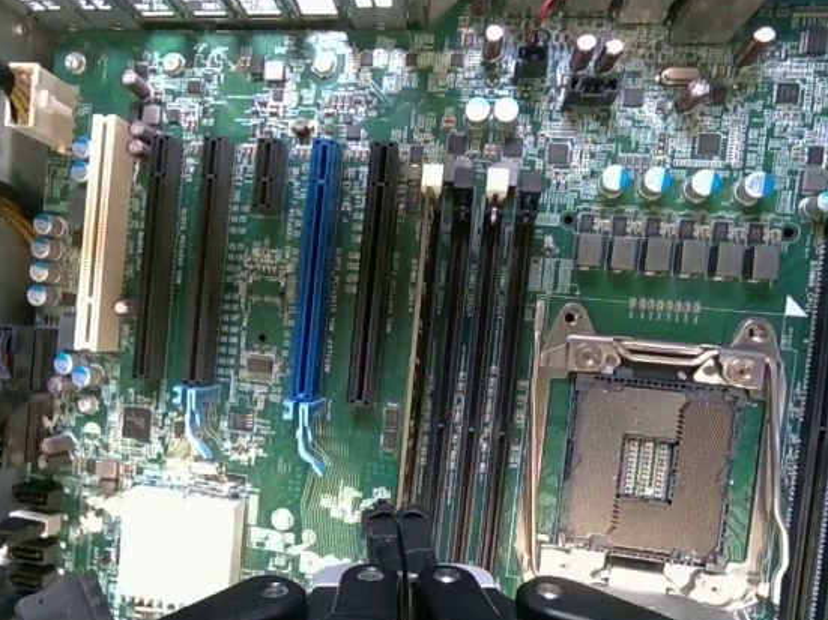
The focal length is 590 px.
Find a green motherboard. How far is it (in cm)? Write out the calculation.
Location: (627, 475)
Edges: (116, 308), (810, 329)
Apparent span = √((810 − 116)² + (329 − 308)²) = 694 px
Real span ≈ 23.2 cm
Depth = focal length × real span / apparent span = 590 × 23.2 / 694 = 19.7 cm
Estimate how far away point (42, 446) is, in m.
0.22
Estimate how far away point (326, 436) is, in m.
0.21
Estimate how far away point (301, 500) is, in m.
0.22
